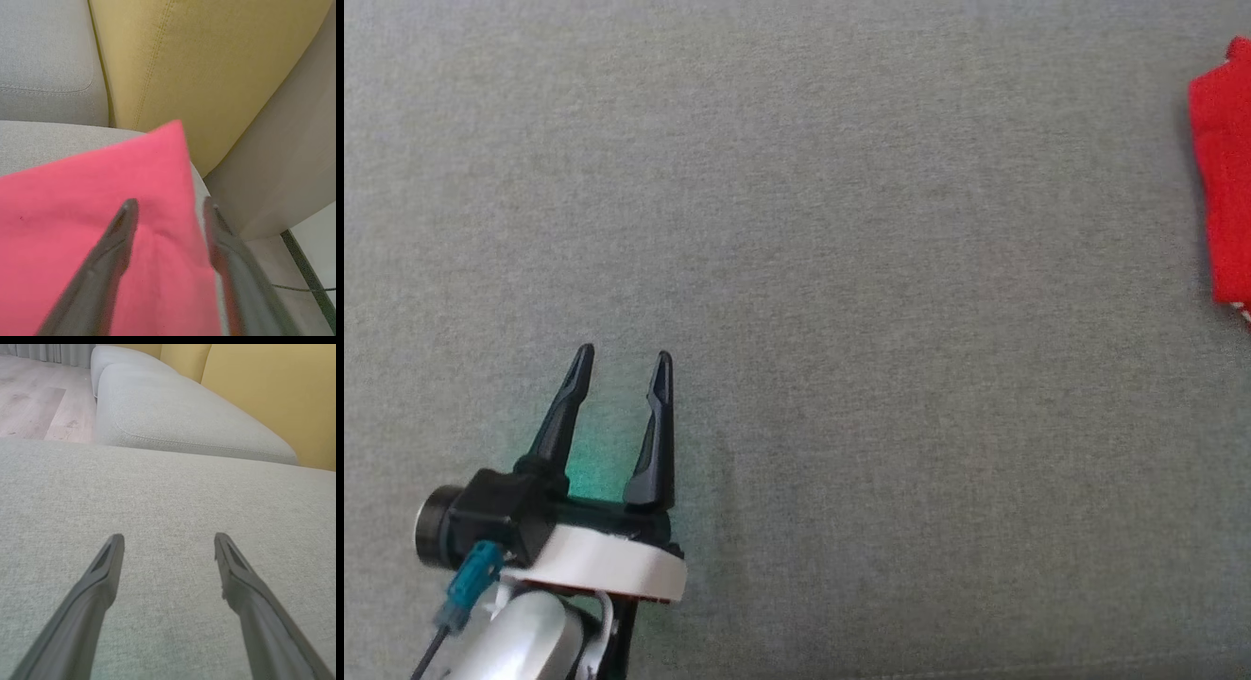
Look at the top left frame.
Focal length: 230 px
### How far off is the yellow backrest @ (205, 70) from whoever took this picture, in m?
roughly 0.393 m

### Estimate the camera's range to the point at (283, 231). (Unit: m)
roughly 0.790 m

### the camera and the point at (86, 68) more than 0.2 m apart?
yes

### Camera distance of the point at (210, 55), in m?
roughly 0.374 m

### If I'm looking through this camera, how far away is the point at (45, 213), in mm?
roughly 180 mm

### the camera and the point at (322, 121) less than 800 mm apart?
yes

